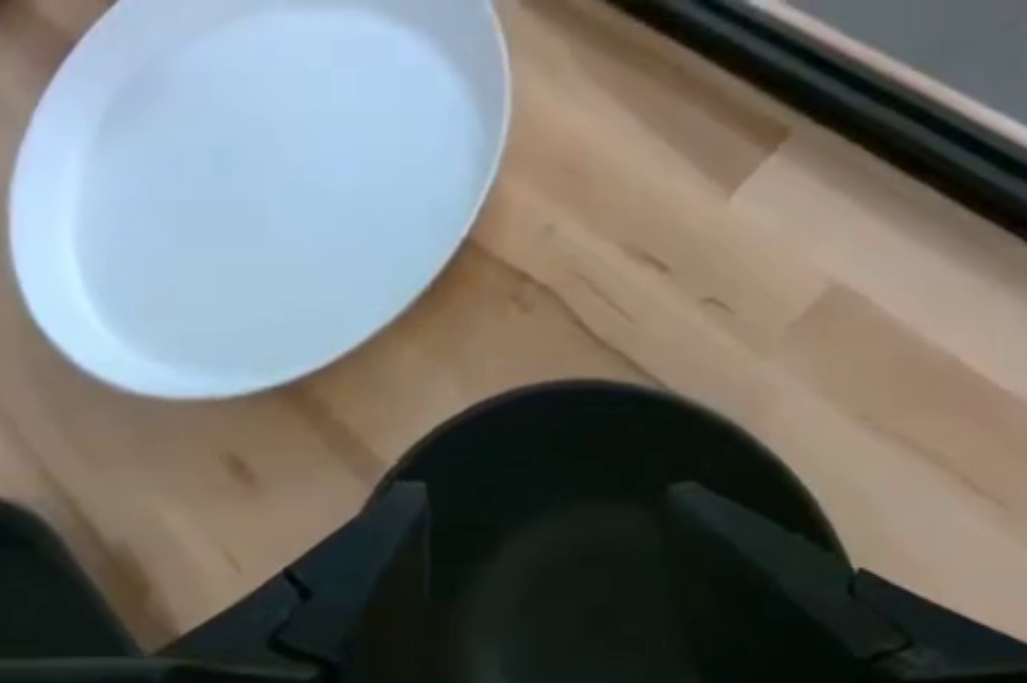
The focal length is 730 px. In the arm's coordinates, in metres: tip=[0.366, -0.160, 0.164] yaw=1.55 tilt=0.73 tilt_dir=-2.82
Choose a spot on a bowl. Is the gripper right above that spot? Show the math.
Bowl: pixel (600, 599)
Spot straight below the gripper: (649, 587)
Gap right in the image ~ -0.017 m
Gap up in the image ~ -0.003 m
Image right, in the arm's axes = (cos(yaw), sin(yaw)) = (cos(1.55), sin(1.55)) = (0.021, 1.000)
Image up, in the arm's axes = (-sin(yaw), cos(yaw)) = (-1.000, 0.021)
Move = gap right * image right + gap up * image up = -0.017 * (0.021, 1.000) + (-0.003) * (-1.000, 0.021) = (0.003, -0.017) m
New position = tip + move = (0.366, -0.160) + (0.003, -0.017) = (0.369, -0.177) m
Length of the move = sqrt(0.003**2 + (-0.017)**2) = 0.017 m
Lined up (within 0.02 m)? 0.017 < 0.02, so yes
